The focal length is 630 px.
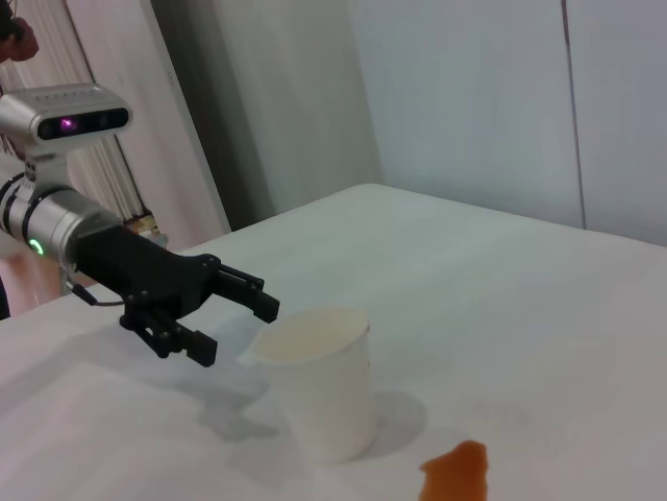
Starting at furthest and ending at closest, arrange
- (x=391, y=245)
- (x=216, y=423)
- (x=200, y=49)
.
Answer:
1. (x=200, y=49)
2. (x=391, y=245)
3. (x=216, y=423)

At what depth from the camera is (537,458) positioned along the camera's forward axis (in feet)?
1.217

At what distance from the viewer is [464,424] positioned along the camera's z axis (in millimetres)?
412

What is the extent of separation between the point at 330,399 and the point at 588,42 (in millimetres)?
408

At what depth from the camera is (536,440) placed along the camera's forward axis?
0.385m

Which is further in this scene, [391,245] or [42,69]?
[42,69]

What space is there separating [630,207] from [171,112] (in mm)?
1454

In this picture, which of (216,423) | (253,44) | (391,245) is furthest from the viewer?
(253,44)

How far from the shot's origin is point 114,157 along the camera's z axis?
3.637 metres

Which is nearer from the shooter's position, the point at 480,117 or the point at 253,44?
the point at 480,117

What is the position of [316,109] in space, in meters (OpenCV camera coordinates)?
(-0.055, -0.321, 1.417)

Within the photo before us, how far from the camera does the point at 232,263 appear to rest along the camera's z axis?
775 mm

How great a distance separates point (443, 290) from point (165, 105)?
1451mm

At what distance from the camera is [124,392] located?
0.540 metres

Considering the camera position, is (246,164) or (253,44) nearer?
(253,44)

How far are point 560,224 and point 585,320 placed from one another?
20.4cm

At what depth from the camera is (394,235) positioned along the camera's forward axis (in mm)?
752

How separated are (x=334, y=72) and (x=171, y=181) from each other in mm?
953

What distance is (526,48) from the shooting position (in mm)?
634

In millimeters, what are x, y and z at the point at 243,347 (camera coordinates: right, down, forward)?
(-88, 86, 572)

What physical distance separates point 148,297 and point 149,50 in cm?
150.5

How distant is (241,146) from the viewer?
1880mm

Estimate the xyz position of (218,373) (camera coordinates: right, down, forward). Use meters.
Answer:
(-0.104, 0.103, 0.538)
